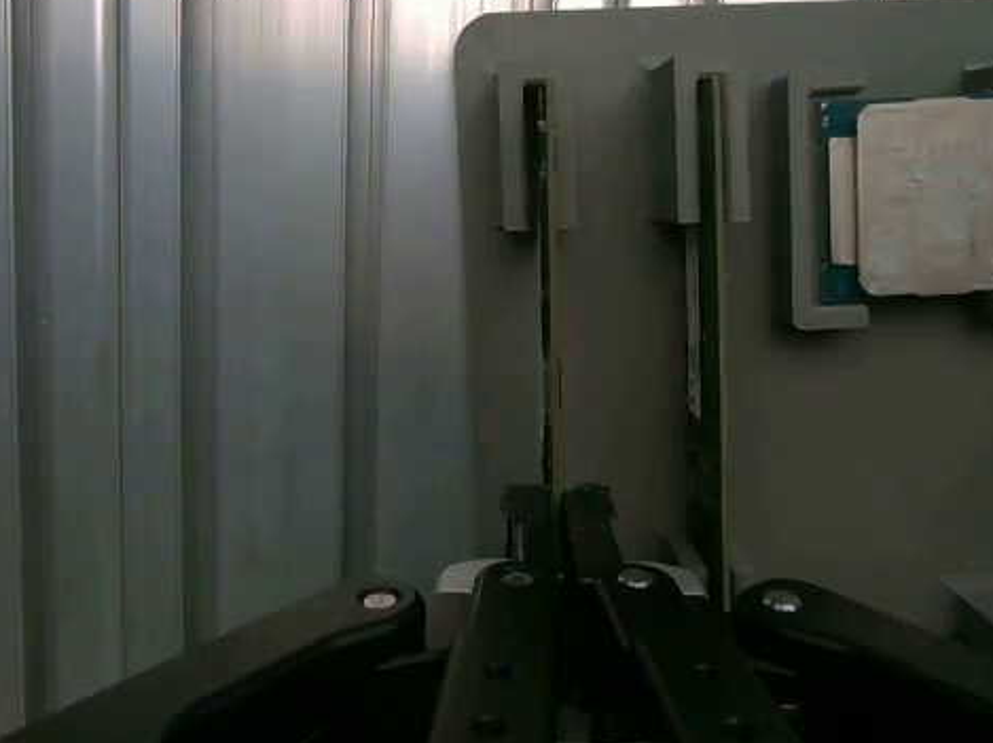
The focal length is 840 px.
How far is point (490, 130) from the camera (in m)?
0.194
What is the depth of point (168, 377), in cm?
20.3
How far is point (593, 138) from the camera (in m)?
0.193
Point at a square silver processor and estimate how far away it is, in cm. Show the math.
Pixel: (949, 180)
Endpoints: (948, 98), (948, 293)
Size in pixels = 293 - 98 = 195 px
Physical size: about 4.3 cm
Depth = focal length * physical size / size in pixels = 840 * 4.3 / 195 = 18.5 cm
